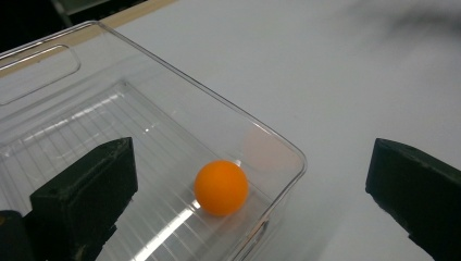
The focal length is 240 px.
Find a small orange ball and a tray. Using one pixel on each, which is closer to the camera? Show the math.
Small orange ball: at (221, 182), depth ~ 16.3 cm
Tray: at (91, 92), depth ~ 27.9 cm
Depths: 16.3 < 27.9
Closer to the camera: small orange ball
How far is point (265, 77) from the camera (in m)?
0.29
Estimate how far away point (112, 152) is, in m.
0.07
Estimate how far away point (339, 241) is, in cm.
17.1
